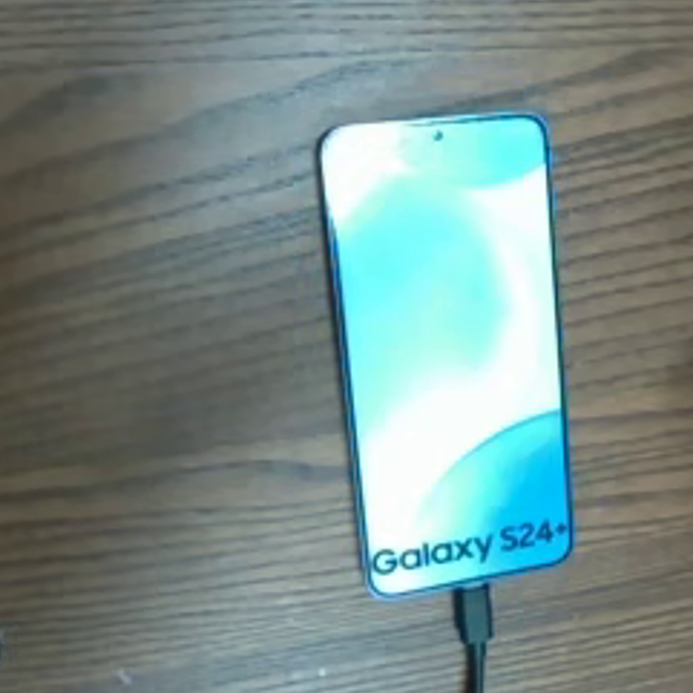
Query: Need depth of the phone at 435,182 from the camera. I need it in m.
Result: 0.300 metres
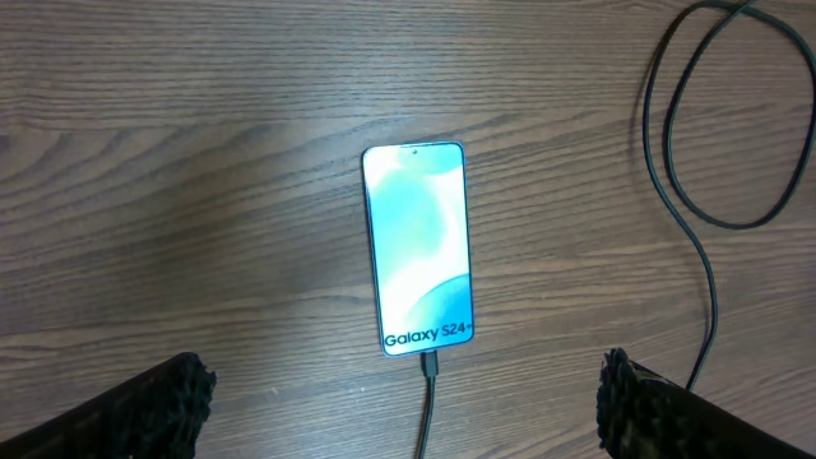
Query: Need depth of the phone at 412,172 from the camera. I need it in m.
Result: 0.300 metres
